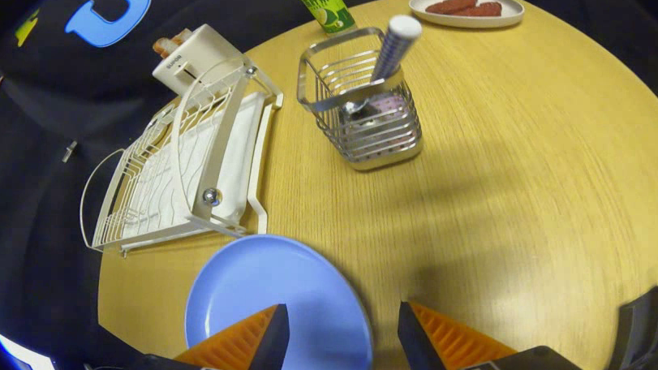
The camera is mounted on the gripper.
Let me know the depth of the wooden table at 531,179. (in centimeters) That's 15.5 cm.
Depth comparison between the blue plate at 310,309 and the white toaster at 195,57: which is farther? Farther: the white toaster
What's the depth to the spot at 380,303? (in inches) The depth is 6.6 in.
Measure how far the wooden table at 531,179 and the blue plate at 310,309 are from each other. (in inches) It comes to 8.0 in.
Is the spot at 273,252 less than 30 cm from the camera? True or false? true
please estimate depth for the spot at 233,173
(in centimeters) Its depth is about 31.7 cm.
